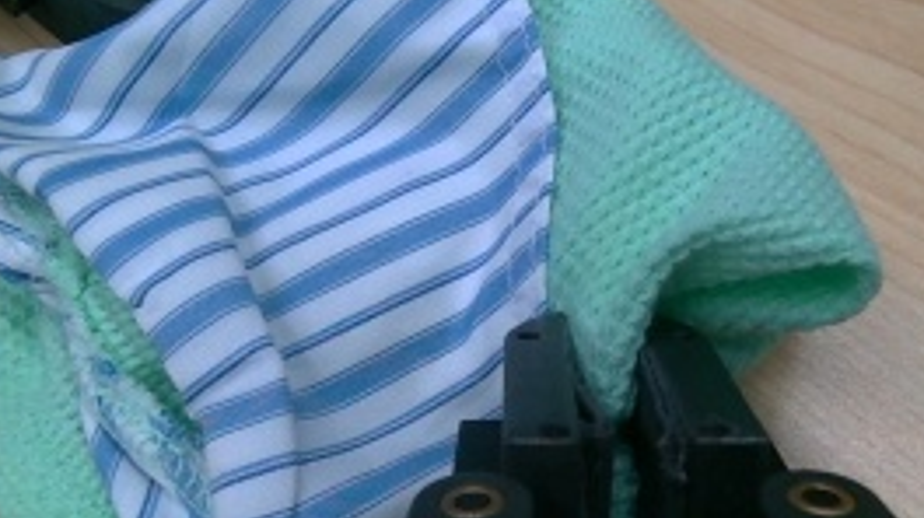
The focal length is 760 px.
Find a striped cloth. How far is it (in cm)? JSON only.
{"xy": [274, 152], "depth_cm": 12.2}
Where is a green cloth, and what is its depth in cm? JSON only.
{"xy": [708, 232], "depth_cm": 8.7}
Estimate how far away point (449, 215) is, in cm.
11.2
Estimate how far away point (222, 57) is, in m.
0.118
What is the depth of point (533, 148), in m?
0.111
